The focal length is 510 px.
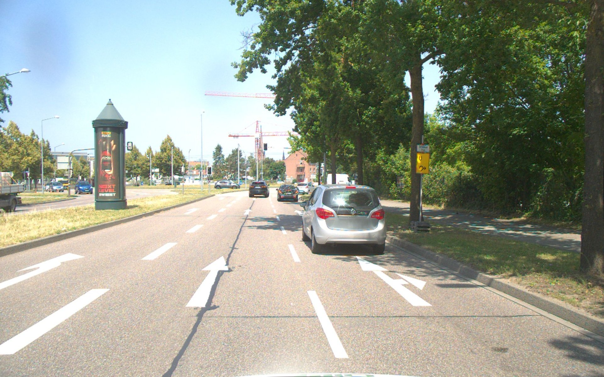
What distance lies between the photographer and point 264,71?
2004 centimetres

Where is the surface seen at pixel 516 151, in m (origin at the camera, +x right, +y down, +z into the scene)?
(8.53, -1.33, 20.66)

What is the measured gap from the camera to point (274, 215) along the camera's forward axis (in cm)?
2539

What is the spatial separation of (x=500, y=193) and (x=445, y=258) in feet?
40.7

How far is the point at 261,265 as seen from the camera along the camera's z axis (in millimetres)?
9868

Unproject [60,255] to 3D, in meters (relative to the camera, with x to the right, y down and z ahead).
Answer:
(-5.26, 1.42, 10.85)

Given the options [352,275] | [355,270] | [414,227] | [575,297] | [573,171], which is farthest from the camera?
[573,171]

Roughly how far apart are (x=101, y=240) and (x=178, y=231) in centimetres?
336

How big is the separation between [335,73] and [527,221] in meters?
10.5

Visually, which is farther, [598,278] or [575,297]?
[598,278]

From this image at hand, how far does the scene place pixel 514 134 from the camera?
19595mm

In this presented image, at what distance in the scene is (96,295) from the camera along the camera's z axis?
697 centimetres

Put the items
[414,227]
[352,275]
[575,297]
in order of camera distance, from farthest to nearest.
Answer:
[414,227], [352,275], [575,297]

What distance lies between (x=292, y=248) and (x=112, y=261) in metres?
4.33

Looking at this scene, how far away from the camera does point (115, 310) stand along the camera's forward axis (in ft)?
20.1

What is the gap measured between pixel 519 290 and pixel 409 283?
165 cm

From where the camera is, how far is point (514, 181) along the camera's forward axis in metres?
22.2

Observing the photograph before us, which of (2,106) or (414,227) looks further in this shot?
(2,106)

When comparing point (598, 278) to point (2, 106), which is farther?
point (2, 106)

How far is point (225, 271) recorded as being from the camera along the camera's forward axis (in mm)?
9100

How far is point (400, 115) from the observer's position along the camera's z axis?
25426mm

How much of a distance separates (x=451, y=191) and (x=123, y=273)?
21866mm

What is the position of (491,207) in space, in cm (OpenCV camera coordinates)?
(835, 94, 2305)
